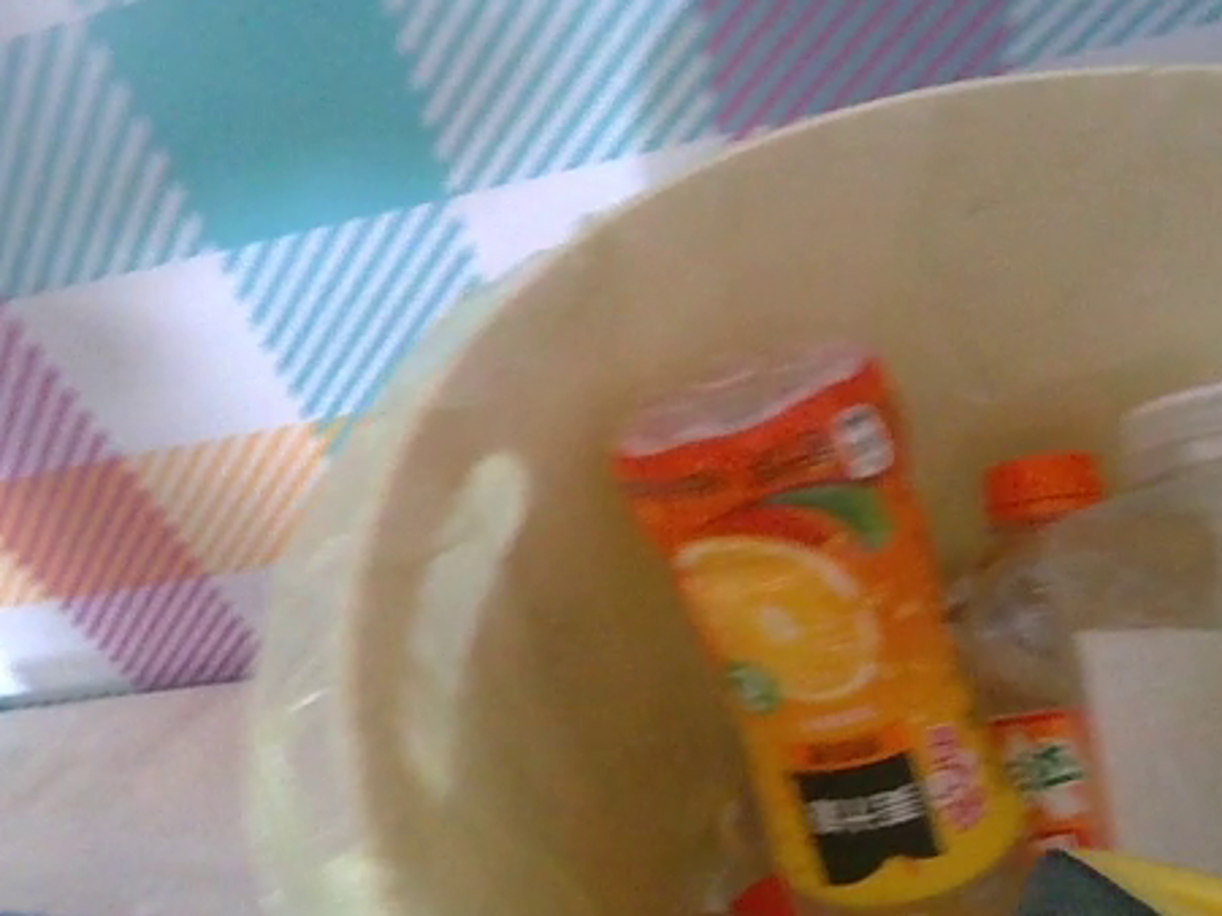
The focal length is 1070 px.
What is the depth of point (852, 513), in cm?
22.4
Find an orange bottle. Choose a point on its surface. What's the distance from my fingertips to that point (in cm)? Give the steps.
Where the fingertips would meet: at (486, 914), depth ≈ 9.3 cm
Orange bottle: at (762, 475), depth ≈ 22.4 cm
Forward = object depth − fingertip depth = 22.4 − 9.3 = 13.1 cm
Right of the fingertips ≈ 6.0 cm
Down from the fingertips ≈ -4.3 cm
Straight-line distance = √(forward² + right² + down²) = √(13.1² + 6.0² + (-4.3)²) = 15.0 cm
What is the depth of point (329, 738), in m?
0.185
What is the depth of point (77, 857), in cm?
53.2
